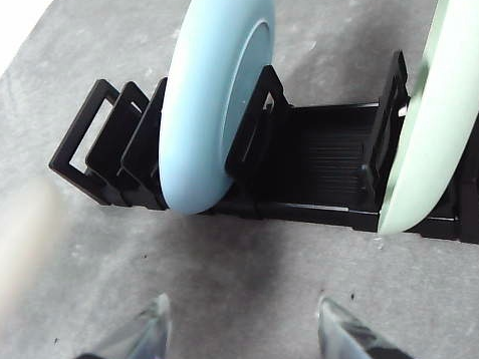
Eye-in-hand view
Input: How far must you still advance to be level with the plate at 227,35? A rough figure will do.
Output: 18 cm
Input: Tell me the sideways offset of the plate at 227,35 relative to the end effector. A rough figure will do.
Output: left: 1 cm
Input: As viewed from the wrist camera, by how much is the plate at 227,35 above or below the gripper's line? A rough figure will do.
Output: up: 8 cm
